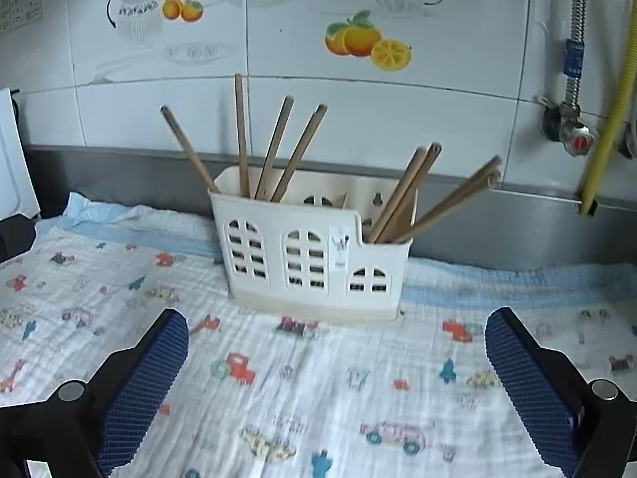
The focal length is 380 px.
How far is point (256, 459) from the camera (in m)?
0.251
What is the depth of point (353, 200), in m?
0.386
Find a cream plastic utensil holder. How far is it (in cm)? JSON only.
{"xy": [296, 256], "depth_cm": 35.8}
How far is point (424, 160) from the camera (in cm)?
24.9
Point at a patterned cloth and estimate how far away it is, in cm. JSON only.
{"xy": [305, 454], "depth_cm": 25.8}
